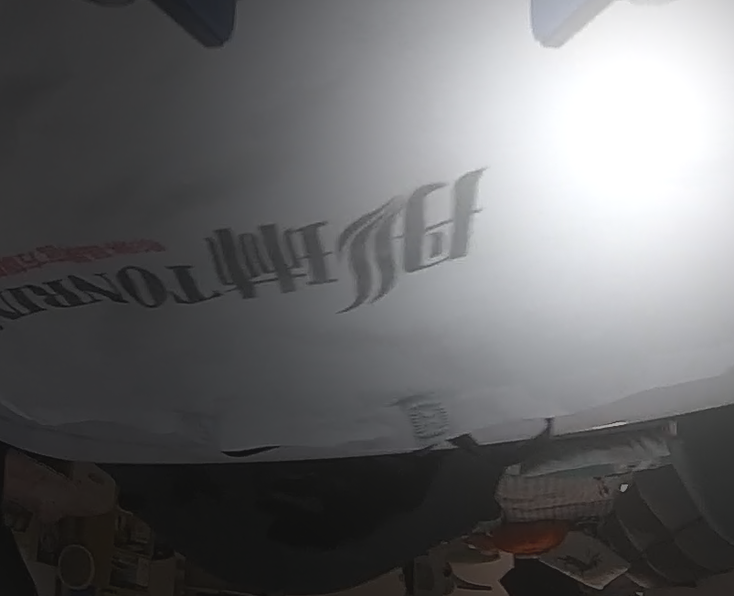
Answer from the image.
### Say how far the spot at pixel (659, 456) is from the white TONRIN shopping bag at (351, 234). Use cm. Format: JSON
{"value_cm": 107.1}

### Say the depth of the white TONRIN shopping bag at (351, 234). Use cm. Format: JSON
{"value_cm": 23.8}

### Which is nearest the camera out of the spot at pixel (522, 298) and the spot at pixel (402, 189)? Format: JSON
{"value": "spot at pixel (402, 189)"}

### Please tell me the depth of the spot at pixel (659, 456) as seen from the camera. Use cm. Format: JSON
{"value_cm": 111.8}

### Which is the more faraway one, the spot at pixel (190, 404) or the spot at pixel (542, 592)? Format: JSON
{"value": "spot at pixel (542, 592)"}

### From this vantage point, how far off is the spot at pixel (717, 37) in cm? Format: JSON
{"value_cm": 15.5}

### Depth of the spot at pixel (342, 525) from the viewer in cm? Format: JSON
{"value_cm": 78.2}

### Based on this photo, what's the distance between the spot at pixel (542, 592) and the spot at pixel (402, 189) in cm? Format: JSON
{"value_cm": 385.9}

